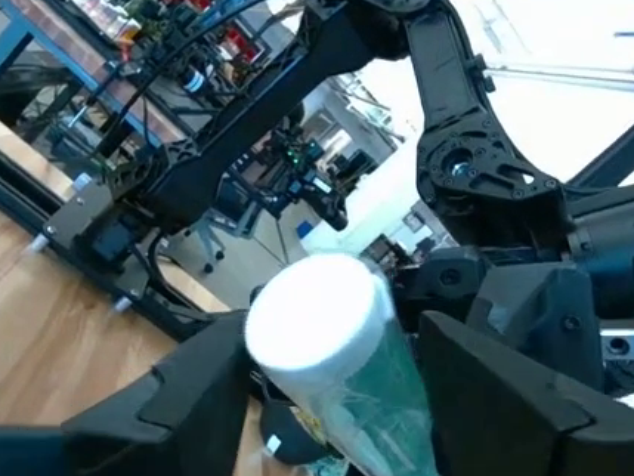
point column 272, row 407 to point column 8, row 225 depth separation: 7.9 centimeters
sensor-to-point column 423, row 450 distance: 11.5 centimeters
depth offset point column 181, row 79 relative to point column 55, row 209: 95.5 centimeters
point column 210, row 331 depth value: 9.1 centimeters
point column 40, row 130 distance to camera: 226.6 centimeters
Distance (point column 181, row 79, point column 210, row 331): 154.2 centimeters
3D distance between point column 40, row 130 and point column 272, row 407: 226.1 centimeters
